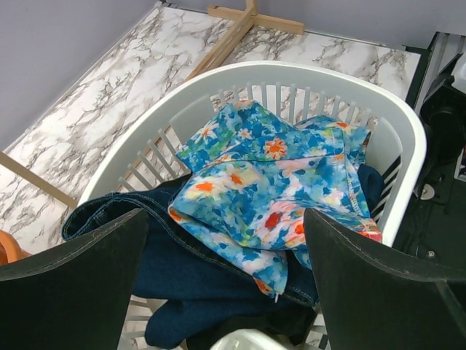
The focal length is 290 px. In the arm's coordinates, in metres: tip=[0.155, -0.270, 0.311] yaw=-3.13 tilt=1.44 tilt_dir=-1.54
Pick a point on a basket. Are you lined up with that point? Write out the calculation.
Basket: at (159, 165)
Spot straight below the gripper: (254, 290)
Gap right in the image ≈ -0.138 m
Gap up in the image ≈ 0.185 m
Image right, in the arm's axes = (cos(yaw), sin(yaw)) = (cos(-3.13), sin(-3.13)) = (-1.000, -0.012)
Image up, in the arm's axes = (-sin(yaw), cos(yaw)) = (0.012, -1.000)
Move = gap right · image right + gap up · image up = -0.138 · (-1.000, -0.012) + 0.185 · (0.012, -1.000) = (0.140, -0.183) m
New position = tip + move = (0.155, -0.270) + (0.140, -0.183) = (0.295, -0.453) m
Distance to move = √(0.140² + (-0.183)²) = 0.230 m
Lined up (within 0.02 m)? 0.230 ≥ 0.02, so no
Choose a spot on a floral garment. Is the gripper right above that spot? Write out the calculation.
Floral garment: at (263, 169)
Spot straight below the gripper: (254, 290)
Gap right in the image ≈ 0.019 m
Gap up in the image ≈ 0.123 m
Image right, in the arm's axes = (cos(yaw), sin(yaw)) = (cos(-3.13), sin(-3.13)) = (-1.000, -0.012)
Image up, in the arm's axes = (-sin(yaw), cos(yaw)) = (0.012, -1.000)
Move = gap right · image right + gap up · image up = 0.019 · (-1.000, -0.012) + 0.123 · (0.012, -1.000) = (-0.018, -0.123) m
New position = tip + move = (0.155, -0.270) + (-0.018, -0.123) = (0.137, -0.393) m
Distance to move = √((-0.018)² + (-0.123)²) = 0.124 m
Lined up (within 0.02 m)? 0.124 ≥ 0.02, so no
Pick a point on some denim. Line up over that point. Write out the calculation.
Denim: at (206, 291)
Spot straight below the gripper: (254, 290)
Gap right in the image ≈ -0.051 m
Gap up in the image ≈ -0.002 m
Image right, in the arm's axes = (cos(yaw), sin(yaw)) = (cos(-3.13), sin(-3.13)) = (-1.000, -0.012)
Image up, in the arm's axes = (-sin(yaw), cos(yaw)) = (0.012, -1.000)
Move = gap right · image right + gap up · image up = -0.051 · (-1.000, -0.012) + (-0.002) · (0.012, -1.000) = (0.051, 0.003) m
New position = tip + move = (0.155, -0.270) + (0.051, 0.003) = (0.206, -0.267) m
Distance to move = √(0.051² + 0.003²) = 0.051 m
Already lined up (within 0.02 m)? 0.051 ≥ 0.02, so no
